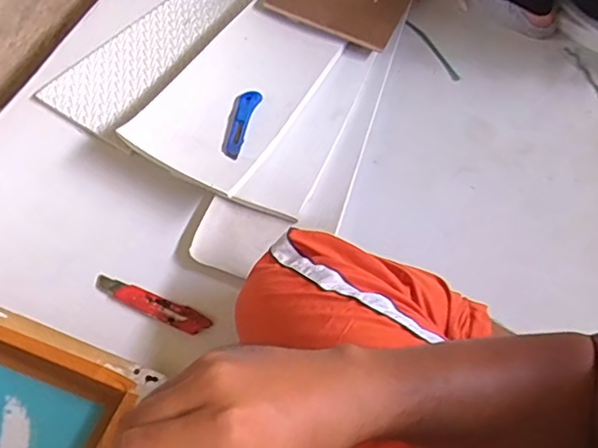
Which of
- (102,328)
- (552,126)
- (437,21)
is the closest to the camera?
(102,328)

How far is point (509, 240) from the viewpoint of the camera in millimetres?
831

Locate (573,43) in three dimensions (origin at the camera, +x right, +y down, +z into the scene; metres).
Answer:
(0.483, -0.317, 0.999)

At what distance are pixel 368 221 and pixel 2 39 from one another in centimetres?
77.6

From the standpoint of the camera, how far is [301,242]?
66.3cm

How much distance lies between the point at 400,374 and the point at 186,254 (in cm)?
49.2

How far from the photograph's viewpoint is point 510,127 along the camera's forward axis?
915 mm

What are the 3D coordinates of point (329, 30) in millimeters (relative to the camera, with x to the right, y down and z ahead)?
(51, -327, 962)

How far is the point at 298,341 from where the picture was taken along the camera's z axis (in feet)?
1.907

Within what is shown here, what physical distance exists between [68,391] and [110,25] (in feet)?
2.078

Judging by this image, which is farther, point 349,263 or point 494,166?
point 494,166

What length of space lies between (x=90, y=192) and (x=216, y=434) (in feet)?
2.104

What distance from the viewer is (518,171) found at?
0.874 meters

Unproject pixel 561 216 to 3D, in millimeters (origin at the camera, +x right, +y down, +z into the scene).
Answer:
(386, -11, 836)

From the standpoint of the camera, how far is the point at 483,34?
1074 millimetres

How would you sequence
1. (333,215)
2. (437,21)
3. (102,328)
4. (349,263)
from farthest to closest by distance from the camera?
(437,21) > (333,215) > (102,328) > (349,263)

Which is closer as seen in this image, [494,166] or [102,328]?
[102,328]

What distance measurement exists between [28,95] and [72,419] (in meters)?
0.523

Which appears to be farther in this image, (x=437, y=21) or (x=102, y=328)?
(x=437, y=21)

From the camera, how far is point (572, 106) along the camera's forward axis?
36.80 inches

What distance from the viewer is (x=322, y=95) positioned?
900 millimetres

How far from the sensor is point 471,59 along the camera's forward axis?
1.011m

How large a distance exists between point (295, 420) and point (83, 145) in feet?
2.287
